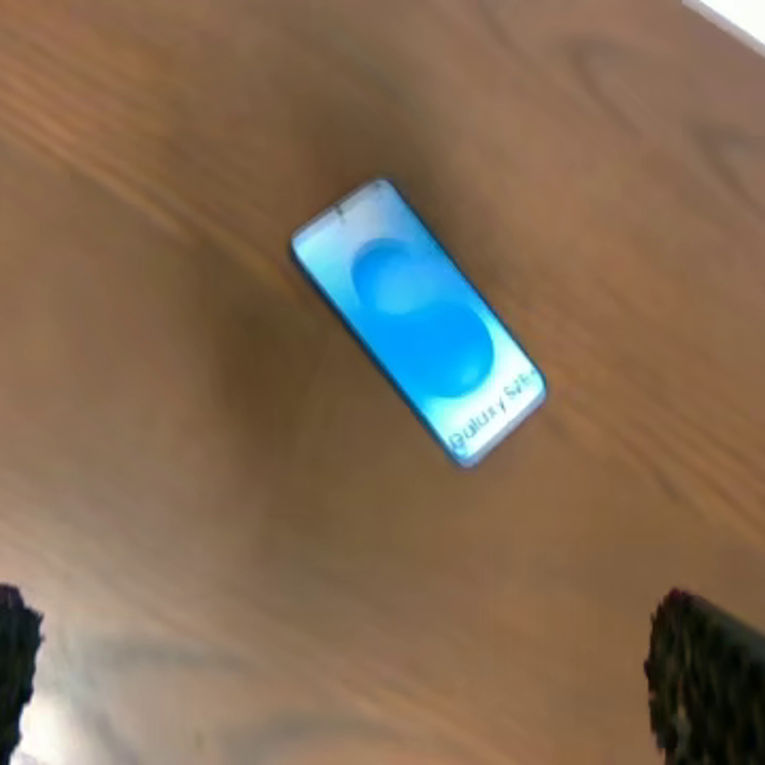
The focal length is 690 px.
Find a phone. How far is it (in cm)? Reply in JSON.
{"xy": [430, 330], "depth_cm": 38.8}
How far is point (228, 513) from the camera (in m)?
0.350
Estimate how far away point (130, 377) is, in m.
0.350
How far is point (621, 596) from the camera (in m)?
0.400
